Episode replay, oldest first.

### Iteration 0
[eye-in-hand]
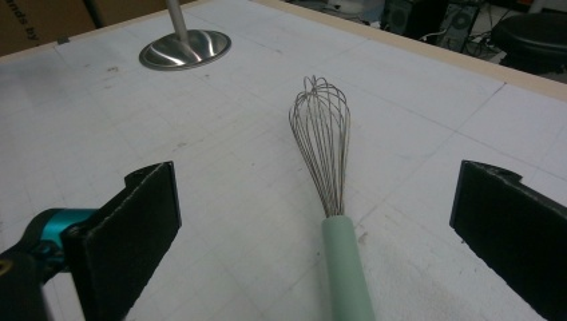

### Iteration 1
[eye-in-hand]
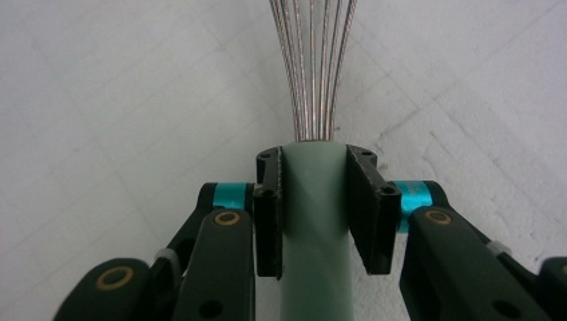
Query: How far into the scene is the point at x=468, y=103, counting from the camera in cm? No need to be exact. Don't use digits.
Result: twelve centimetres
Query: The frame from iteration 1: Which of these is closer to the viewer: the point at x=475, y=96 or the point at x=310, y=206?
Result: the point at x=310, y=206
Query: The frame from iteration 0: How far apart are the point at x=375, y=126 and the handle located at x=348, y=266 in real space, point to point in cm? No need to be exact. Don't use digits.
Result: seventeen centimetres
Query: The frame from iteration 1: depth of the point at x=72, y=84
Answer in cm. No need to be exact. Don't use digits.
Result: fourteen centimetres
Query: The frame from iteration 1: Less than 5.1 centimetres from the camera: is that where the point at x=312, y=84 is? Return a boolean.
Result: false
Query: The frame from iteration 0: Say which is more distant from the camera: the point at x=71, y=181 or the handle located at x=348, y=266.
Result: the point at x=71, y=181
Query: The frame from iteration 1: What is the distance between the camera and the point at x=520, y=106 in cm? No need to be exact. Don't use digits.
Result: twelve centimetres
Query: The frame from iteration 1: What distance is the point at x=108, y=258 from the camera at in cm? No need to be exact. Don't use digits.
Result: twelve centimetres
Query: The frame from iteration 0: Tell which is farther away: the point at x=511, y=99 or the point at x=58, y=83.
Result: the point at x=58, y=83
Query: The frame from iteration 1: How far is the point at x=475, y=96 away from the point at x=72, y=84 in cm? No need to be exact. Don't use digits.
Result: eighteen centimetres
